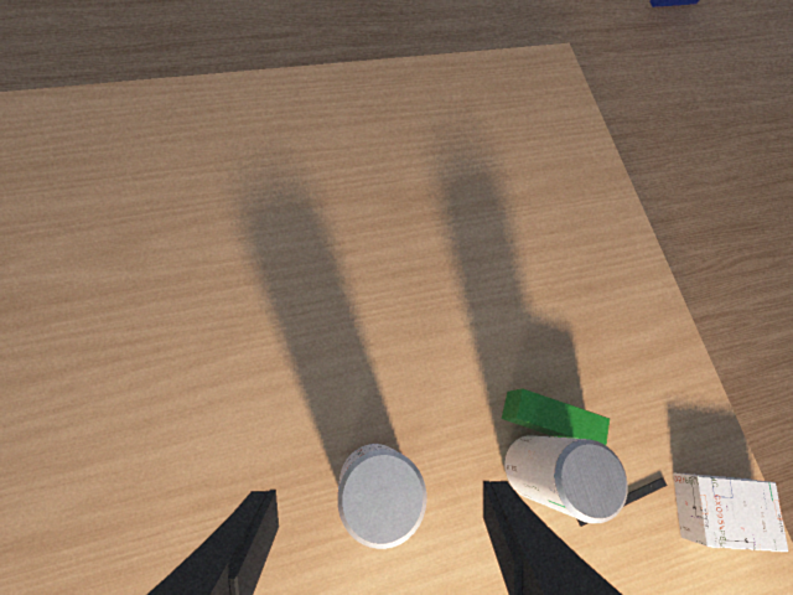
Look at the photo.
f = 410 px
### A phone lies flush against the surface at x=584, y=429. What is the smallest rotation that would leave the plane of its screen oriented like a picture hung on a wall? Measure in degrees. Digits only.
90

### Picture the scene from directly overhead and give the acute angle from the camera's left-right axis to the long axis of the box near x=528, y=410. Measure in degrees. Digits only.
18

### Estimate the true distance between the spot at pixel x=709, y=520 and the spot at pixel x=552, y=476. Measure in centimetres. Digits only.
22.8

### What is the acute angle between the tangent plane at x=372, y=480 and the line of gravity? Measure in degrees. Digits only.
90

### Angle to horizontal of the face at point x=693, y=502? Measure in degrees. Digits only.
90

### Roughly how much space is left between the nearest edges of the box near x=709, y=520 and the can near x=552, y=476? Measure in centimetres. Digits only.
14.0

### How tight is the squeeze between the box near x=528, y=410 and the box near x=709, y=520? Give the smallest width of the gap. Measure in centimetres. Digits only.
11.2

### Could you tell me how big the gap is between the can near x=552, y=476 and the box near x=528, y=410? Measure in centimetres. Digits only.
0.6

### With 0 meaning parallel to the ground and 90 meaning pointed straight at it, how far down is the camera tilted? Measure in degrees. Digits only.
71

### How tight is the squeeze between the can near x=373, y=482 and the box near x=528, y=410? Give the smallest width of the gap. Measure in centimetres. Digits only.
12.2

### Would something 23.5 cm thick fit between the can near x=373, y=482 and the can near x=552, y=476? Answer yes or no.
No

